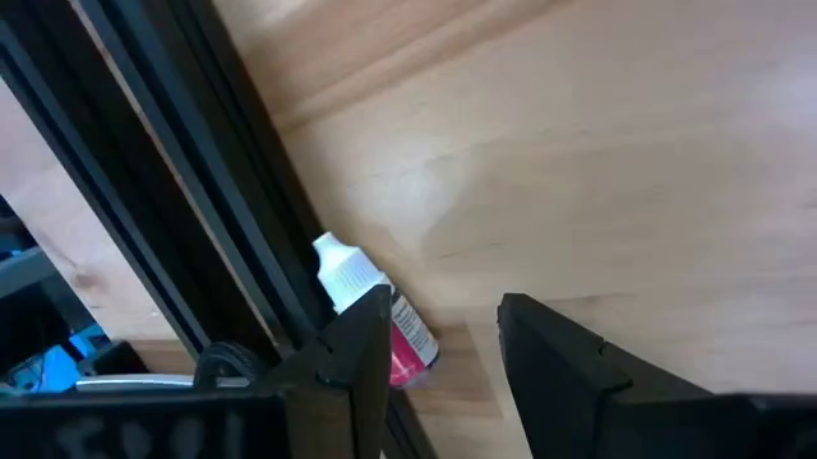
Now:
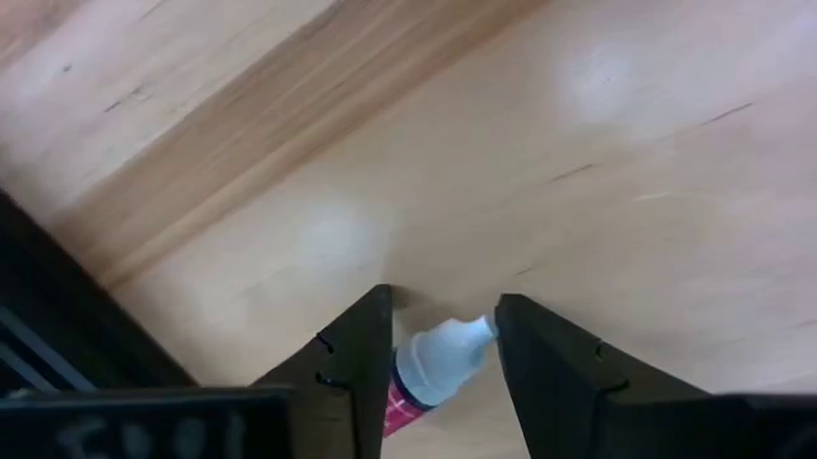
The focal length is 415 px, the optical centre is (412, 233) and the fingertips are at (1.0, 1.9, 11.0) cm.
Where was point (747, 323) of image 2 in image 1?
out of view
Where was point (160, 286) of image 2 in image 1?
[334, 138]
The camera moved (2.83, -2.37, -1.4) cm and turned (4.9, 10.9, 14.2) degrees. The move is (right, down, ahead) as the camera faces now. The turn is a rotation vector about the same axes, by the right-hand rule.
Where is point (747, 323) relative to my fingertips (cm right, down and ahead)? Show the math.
Same point in image 1: out of view, so can't triangulate
Depth by eye ≈ 9.9 cm
Right of the camera = (x − centre x) × depth ÷ focal length = (747 − 412) × 9.9 ÷ 415 = 8.0 cm
Down from the camera = (y − centre y) × depth ÷ focal length = (323 − 233) × 9.9 ÷ 415 = 2.1 cm
From the fingertips = (right, down, depth) − fingertips = (8.0, 2.1, 9.9) − (1.0, 1.9, 11.0) = (7.0, 0.2, -1.1) cm
Would the fingertips close on that exact spot? no
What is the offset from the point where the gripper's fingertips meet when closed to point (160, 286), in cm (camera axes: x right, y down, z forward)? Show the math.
Same point in image 1: (334, 138)
Lens distortion: small
With the camera's turn undone = (334, 138) rotated by (-4.9, -10.9, -14.2) degrees = (233, 203)
Shift in y = 203 − 286 = -83 px
Pixels from centre = 203 − 233 = -30 px
Depth = (focal length × move down − pixels from centre × move ahead) ÷ shift = (415 × (-2.37) − (-30) × (-1.4)) ÷ (-83) = (-983.55 − 42) ÷ (-83) = -1025.55 ÷ (-83) = 12.4 cm
Right of the camera = (x − centre x) × depth ÷ focal length = (160 − 412) × 12.4 ÷ 415 = -7.5 cm
Down from the camera = (y − centre y) × depth ÷ focal length = (286 − 233) × 12.4 ÷ 415 = 1.6 cm
From the fingertips = (right, down, depth) − fingertips = (-7.5, 1.6, 12.4) − (1.0, 1.9, 11.0) = (-8.5, -0.3, 1.4) cm
Would the fingertips close on that exact spot? no
